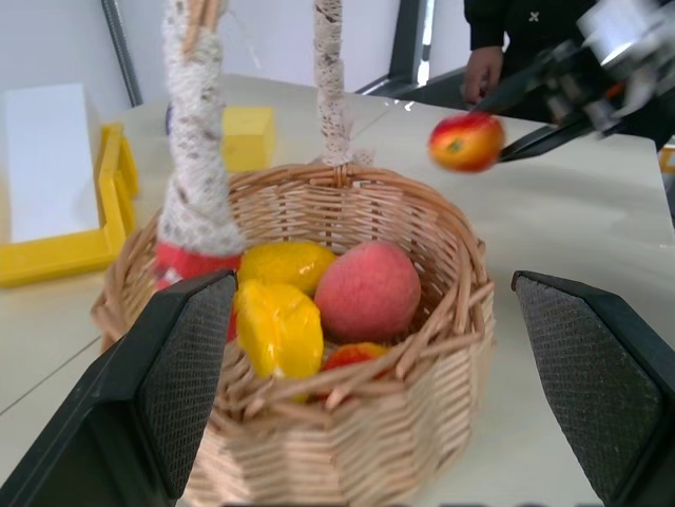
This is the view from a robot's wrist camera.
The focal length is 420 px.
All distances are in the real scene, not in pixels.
Input: Please compute the straight-line distance between the spot at pixel (285, 228) and the spot at pixel (287, 487).
Output: 19.4 cm
Input: Work out how far the spot at pixel (287, 487) is from the camera's viewpoint.
Output: 17.9 cm
Input: How far does the spot at pixel (285, 228) lie from the point of view of this shot?
Output: 32.9 cm
Input: Of the person located at (505, 43) and the pink peach located at (369, 290), which lies nearer to the camera?
Output: The pink peach
Input: From the camera's point of view, is the spot at pixel (175, 358) or the spot at pixel (112, 173) farther away?
Output: The spot at pixel (112, 173)
Input: What's the z-distance of the spot at pixel (357, 439) from the camera?
Output: 16.8 cm
Input: Which is nearer to us in this shot, the spot at pixel (191, 51) or the spot at pixel (104, 36)?
Output: The spot at pixel (191, 51)
